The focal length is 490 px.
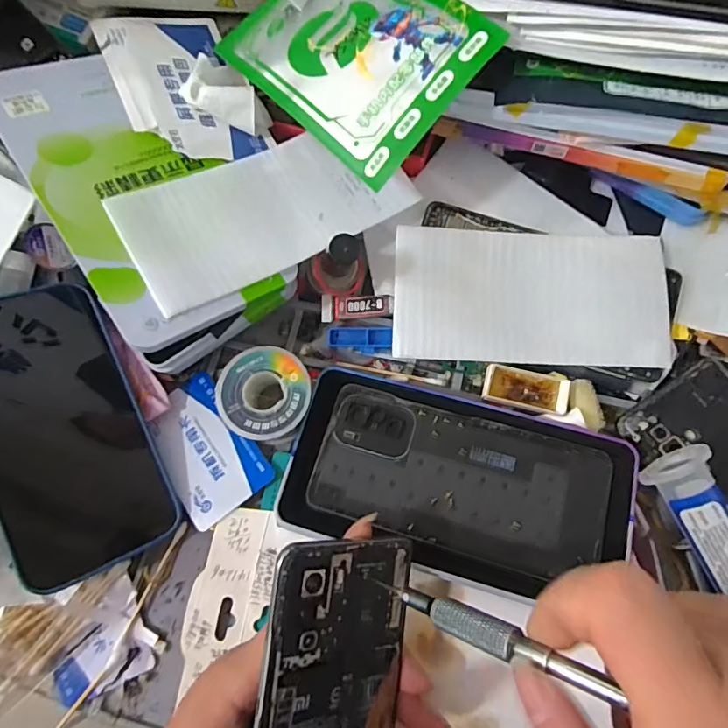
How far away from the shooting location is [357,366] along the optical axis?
12.46 inches

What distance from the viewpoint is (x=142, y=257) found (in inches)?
10.43

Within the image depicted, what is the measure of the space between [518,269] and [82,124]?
0.274 meters

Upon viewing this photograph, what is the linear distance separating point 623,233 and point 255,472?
0.276m

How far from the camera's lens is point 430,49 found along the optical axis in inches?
9.99

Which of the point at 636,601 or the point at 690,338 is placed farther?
the point at 690,338

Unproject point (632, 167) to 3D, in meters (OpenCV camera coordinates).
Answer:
(0.158, -0.116, 0.290)

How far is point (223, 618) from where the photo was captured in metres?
0.271

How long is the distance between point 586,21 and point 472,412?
20.9cm

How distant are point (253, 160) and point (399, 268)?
11.5 cm

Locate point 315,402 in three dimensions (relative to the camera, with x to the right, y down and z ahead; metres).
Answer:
(-0.029, 0.023, 0.294)

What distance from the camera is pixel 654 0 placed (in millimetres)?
235

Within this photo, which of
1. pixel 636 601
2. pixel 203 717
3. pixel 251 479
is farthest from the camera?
pixel 251 479

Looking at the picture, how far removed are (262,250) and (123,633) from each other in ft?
0.746

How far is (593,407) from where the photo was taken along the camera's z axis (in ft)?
0.941

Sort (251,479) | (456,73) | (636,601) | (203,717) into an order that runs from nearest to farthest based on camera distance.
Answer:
(636,601) < (203,717) < (456,73) < (251,479)

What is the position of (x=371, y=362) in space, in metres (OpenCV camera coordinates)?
(0.005, -0.001, 0.317)

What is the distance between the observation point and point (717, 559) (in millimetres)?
245

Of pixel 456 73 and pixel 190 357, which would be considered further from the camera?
pixel 190 357

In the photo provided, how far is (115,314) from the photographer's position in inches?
9.98

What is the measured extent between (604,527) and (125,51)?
40.6cm

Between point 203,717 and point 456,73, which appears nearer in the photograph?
point 203,717

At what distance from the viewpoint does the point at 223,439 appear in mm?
297
